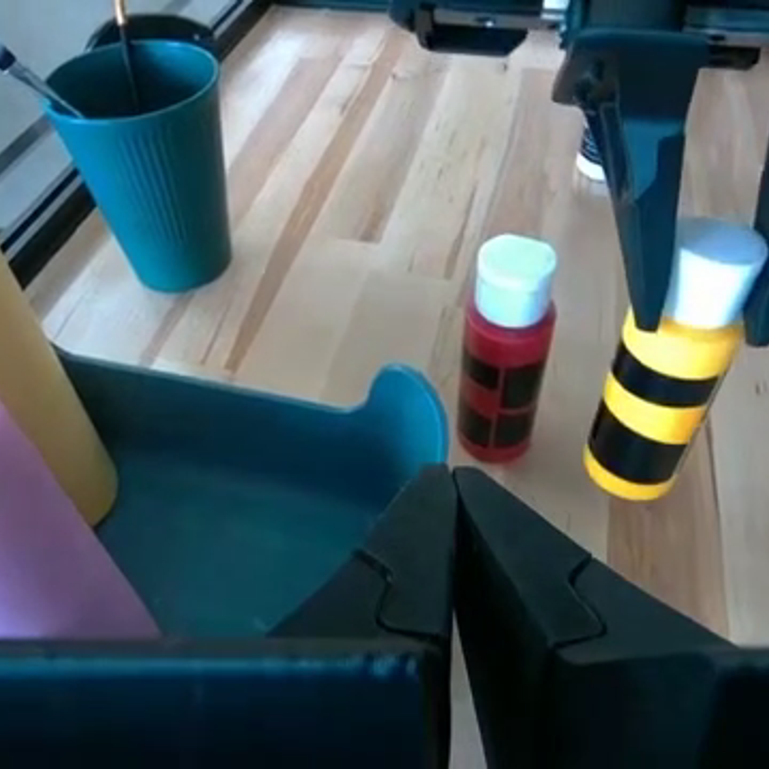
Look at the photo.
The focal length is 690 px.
Going by the photo, to move the teal cup to where the small yellow bottle @ 671,362 is, would you go right or left? right
With the small red bottle @ 509,312 as the goal, is the required motion of the small yellow bottle @ 671,362 to the left or to the right in the image? left
Moving the teal cup toward the small yellow bottle @ 671,362: up or down, as seen in the picture? down
With the gripper fingers opening to 14 millimetres, is the small red bottle @ 509,312 too wide to fit between them? Yes.
